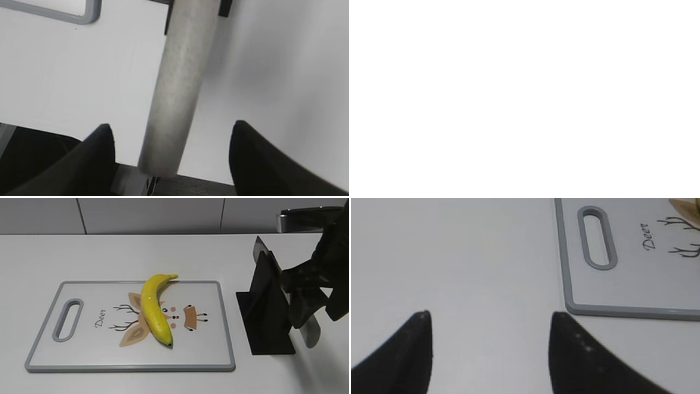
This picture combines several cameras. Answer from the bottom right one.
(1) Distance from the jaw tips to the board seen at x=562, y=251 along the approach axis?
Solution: The board seen at x=562, y=251: 0.299m.
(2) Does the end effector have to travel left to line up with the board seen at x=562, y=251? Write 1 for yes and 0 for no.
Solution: 0
